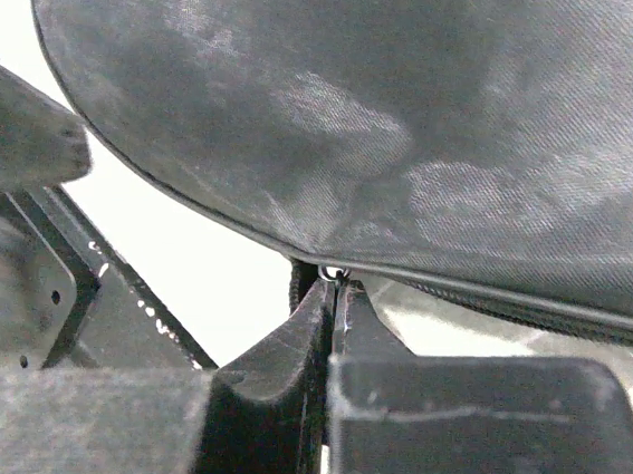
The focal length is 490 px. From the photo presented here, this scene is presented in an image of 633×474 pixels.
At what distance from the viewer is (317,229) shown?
0.131m

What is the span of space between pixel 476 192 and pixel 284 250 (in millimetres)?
56

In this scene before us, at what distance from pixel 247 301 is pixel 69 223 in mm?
104

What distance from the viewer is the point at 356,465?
2.9 centimetres

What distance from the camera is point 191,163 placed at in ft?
0.504

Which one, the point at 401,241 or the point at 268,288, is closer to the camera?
the point at 401,241

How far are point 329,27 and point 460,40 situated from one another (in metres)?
0.036

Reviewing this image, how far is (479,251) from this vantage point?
0.105 m

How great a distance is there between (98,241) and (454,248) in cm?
16.8

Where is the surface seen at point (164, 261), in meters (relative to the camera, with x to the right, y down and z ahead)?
(-0.060, 0.010, 0.200)

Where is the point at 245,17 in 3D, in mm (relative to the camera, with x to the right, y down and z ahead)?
(-20, -64, 141)

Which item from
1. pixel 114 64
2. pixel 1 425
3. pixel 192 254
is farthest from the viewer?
pixel 192 254

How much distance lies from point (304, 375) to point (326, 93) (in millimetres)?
81

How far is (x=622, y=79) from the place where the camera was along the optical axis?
0.095 meters

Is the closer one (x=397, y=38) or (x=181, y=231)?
(x=397, y=38)

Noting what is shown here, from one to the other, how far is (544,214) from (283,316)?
10.0cm

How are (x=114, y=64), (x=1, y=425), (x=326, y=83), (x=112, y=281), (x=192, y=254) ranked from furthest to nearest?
(x=112, y=281) > (x=192, y=254) > (x=114, y=64) > (x=326, y=83) > (x=1, y=425)

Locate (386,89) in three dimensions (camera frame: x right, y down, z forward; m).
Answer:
(0.018, -0.037, 0.120)

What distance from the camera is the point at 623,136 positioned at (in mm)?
94

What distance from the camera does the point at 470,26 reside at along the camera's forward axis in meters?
0.109

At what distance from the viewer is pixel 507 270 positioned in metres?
0.101

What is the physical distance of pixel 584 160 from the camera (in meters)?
0.097

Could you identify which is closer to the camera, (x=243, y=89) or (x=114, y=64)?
(x=243, y=89)
